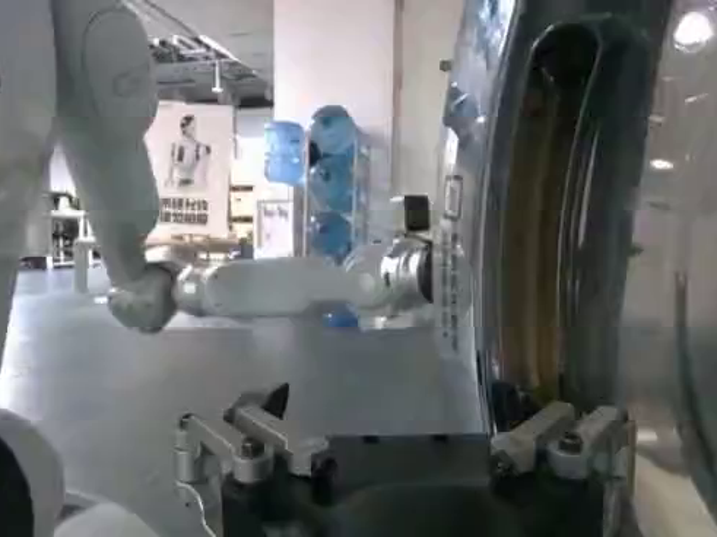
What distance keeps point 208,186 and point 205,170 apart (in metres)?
0.114

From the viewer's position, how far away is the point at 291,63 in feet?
12.811

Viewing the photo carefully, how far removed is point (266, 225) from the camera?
3648 millimetres

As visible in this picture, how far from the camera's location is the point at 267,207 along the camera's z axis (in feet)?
11.955

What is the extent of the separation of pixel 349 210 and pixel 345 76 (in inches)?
44.53

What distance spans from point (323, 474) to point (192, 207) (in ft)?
11.748

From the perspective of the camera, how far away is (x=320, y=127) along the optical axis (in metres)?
3.534

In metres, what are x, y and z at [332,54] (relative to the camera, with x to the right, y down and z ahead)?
(-0.206, -1.689, 3.860)

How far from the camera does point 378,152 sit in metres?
3.853

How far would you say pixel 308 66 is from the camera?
3886 millimetres

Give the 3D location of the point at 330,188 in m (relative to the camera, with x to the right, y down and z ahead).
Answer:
(-0.201, -0.581, 3.578)

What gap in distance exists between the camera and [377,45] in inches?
150.44

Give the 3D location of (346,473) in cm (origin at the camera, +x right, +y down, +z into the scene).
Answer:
(-0.3, 5.9, 13.8)

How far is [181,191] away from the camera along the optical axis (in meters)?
3.448

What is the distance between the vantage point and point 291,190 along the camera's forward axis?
11.906ft
